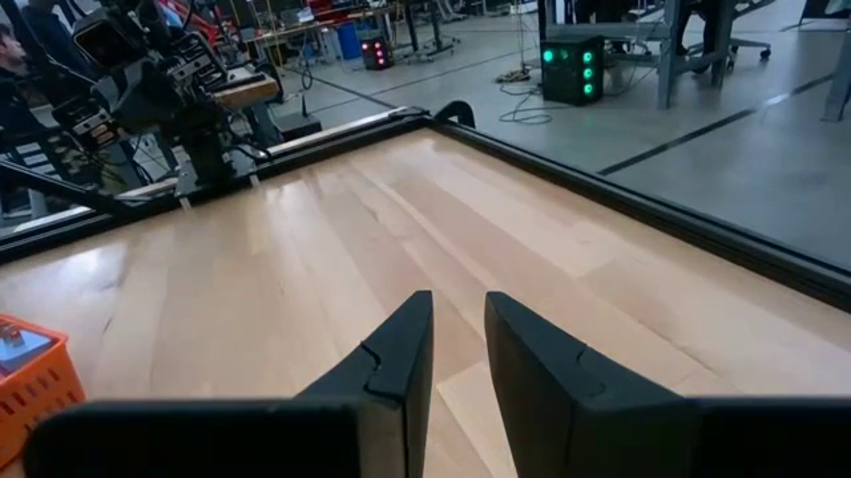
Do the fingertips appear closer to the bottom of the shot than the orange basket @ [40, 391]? no
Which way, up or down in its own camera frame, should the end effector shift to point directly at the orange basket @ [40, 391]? down
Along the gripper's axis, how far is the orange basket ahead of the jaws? 14.1 cm
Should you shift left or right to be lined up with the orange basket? left
